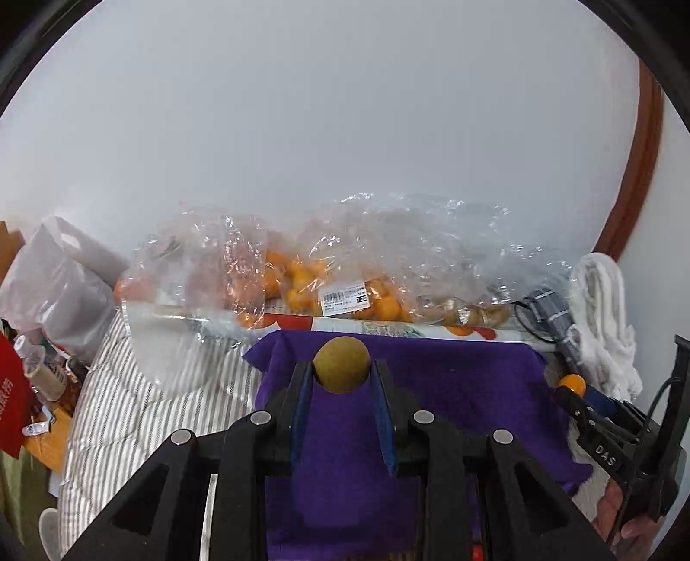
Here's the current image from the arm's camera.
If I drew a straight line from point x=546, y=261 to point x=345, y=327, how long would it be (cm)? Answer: 33.2 centimeters
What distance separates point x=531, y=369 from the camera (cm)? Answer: 27.4 centimeters
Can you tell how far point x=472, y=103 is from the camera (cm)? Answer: 27.2 centimeters
